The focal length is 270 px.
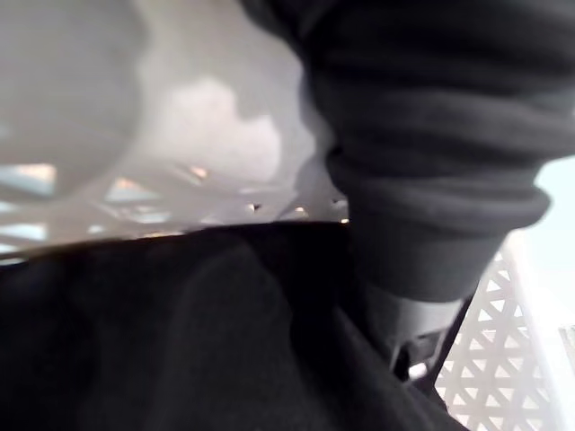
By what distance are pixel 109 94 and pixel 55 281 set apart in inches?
2.69

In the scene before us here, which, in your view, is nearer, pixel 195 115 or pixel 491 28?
pixel 491 28

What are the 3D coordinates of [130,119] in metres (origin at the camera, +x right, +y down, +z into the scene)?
(-0.053, -0.034, 0.089)

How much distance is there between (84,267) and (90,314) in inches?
0.74

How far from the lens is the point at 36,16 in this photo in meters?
0.066

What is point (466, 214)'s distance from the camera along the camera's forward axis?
3.85 inches

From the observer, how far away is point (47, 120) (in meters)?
0.082

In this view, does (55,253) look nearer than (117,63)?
No

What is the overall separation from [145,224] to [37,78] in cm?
5.6

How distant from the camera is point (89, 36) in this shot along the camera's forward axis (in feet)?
0.238

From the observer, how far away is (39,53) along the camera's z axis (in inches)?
2.78

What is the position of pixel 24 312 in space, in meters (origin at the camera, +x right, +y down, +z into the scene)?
(-0.090, 0.030, 0.091)

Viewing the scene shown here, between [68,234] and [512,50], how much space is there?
0.576 ft

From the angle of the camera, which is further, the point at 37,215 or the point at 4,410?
the point at 37,215

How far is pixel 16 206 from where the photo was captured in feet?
0.339

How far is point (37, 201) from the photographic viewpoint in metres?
0.104

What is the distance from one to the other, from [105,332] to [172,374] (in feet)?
0.091

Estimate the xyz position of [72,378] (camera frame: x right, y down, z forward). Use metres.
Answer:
(-0.068, 0.047, 0.083)

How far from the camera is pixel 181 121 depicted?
0.312 ft

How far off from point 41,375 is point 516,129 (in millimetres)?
170

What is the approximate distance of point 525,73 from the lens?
3.18 inches
